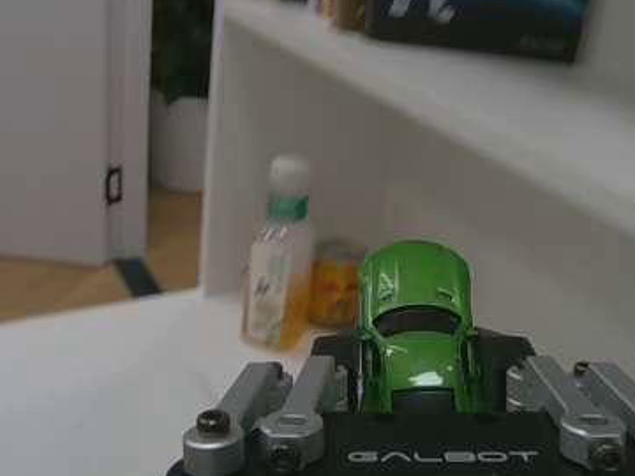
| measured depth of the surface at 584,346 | 22.1 in |
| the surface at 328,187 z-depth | 29.6 in |
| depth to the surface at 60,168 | 69.1 in |
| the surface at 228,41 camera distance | 25.2 in |
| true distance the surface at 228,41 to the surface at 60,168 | 48.9 in |
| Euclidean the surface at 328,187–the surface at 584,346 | 12.5 in |
